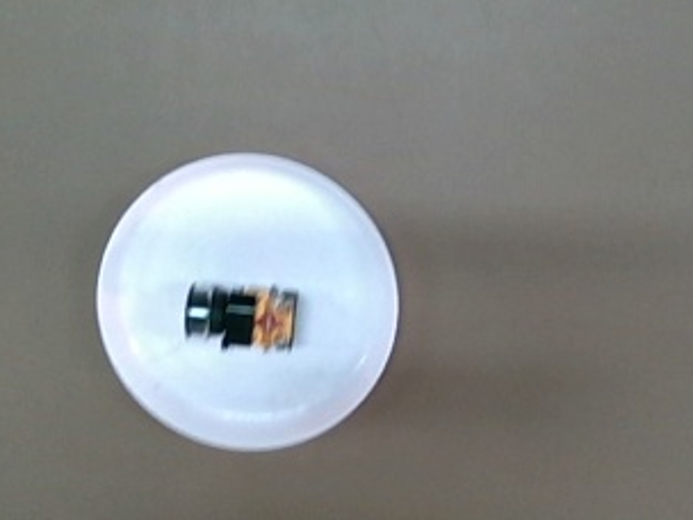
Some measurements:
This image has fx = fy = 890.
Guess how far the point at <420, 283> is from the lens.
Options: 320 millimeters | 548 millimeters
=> 548 millimeters
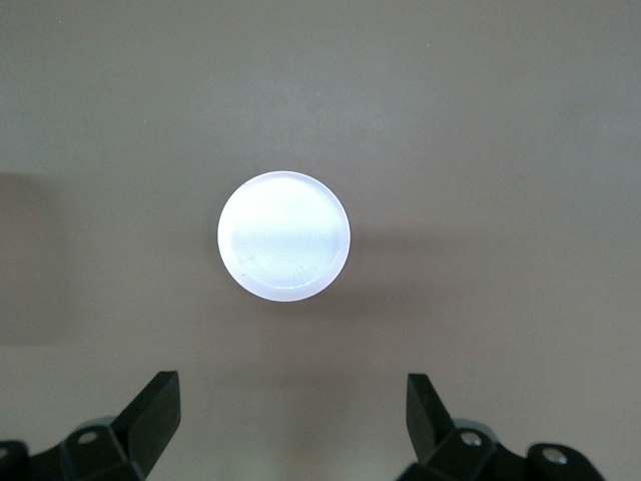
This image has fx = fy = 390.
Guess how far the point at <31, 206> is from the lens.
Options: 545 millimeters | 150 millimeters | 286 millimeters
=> 545 millimeters
